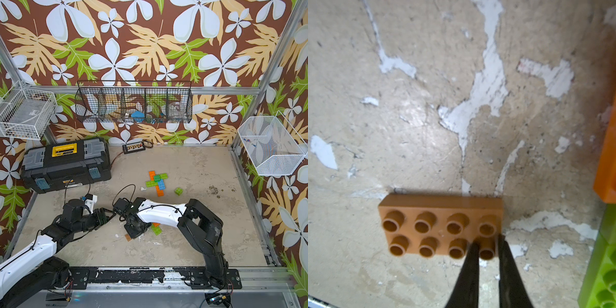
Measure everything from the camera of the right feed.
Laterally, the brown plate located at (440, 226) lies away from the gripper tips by 2.5 cm to the left.
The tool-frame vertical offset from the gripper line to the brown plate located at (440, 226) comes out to 1.6 cm up.
